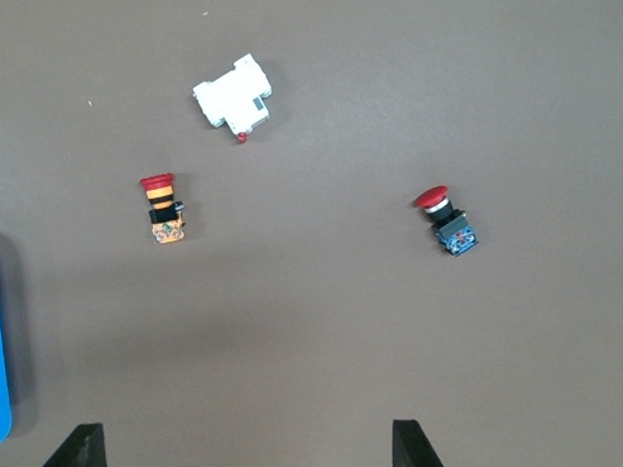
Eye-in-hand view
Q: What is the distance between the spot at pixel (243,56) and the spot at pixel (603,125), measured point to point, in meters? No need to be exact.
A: 0.43
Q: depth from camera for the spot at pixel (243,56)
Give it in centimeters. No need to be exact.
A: 56
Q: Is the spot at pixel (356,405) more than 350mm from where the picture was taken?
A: yes
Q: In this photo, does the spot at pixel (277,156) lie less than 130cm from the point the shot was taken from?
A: yes
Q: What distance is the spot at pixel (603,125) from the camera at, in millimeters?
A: 593
